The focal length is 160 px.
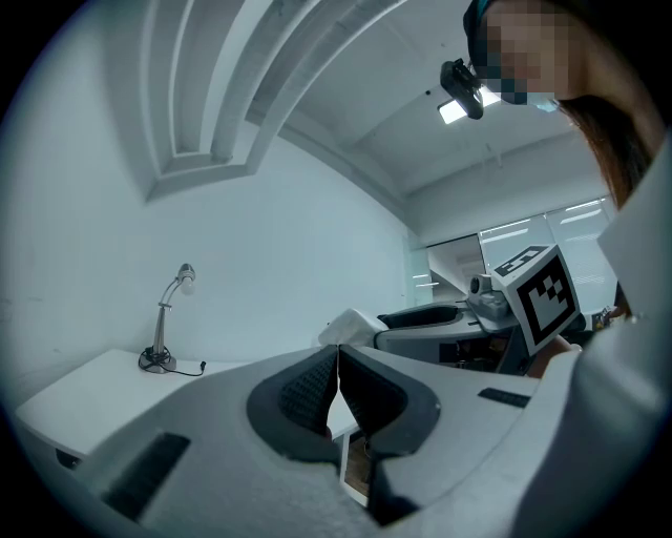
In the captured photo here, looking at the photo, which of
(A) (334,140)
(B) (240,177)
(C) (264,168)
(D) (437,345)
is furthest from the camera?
(A) (334,140)

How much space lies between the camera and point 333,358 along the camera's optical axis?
96 millimetres

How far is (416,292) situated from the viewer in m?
2.08

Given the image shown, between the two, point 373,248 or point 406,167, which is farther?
point 406,167

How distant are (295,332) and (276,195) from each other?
89.7 centimetres

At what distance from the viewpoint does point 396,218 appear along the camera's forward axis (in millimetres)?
2108

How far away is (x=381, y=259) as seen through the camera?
1667 millimetres

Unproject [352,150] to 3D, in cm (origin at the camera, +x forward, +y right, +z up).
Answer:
(196.4, 22.2, 169.1)

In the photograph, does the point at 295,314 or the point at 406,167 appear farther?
the point at 406,167

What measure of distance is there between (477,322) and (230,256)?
3.090 feet

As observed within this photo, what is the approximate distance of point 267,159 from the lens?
970mm

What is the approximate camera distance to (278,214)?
0.97m

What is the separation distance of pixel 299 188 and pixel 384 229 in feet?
3.71

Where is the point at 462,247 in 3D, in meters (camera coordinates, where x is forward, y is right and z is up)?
(2.656, 2.495, 0.420)

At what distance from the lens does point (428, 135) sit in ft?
5.61

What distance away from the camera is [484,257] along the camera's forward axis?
1.86m

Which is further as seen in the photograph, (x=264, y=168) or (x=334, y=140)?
(x=334, y=140)

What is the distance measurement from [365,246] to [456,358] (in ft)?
4.77

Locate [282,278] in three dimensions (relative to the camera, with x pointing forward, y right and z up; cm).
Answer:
(92.1, -32.2, -6.3)

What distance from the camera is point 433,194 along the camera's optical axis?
2.50 metres

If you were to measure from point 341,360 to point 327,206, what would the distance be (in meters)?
1.31

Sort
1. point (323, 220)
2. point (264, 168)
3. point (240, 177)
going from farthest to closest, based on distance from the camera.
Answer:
point (323, 220) → point (264, 168) → point (240, 177)

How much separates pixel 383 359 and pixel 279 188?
1.19m
